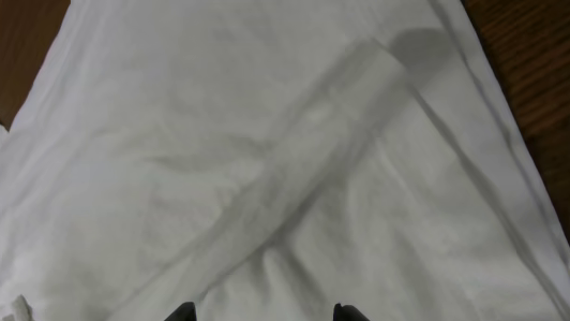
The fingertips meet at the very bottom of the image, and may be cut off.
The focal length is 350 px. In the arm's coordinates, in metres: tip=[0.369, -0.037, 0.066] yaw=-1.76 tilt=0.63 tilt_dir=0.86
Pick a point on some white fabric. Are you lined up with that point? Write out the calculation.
White fabric: at (251, 165)
Spot straight below the gripper: (365, 249)
Error right in the image ~ -0.066 m
Error up in the image ~ 0.036 m
Image right, in the arm's axes = (cos(yaw), sin(yaw)) = (cos(-1.76), sin(-1.76)) = (-0.188, -0.982)
Image up, in the arm's axes = (-sin(yaw), cos(yaw)) = (0.982, -0.188)
Move = error right * image right + error up * image up = -0.066 * (-0.188, -0.982) + 0.036 * (0.982, -0.188) = (0.048, 0.058) m
Target = tip + move = (0.369, -0.037) + (0.048, 0.058) = (0.417, 0.021) m
Length of the move = sqrt(0.048**2 + 0.058**2) = 0.075 m
Lined up (within 0.02 m)? 0.075 >= 0.02, so no
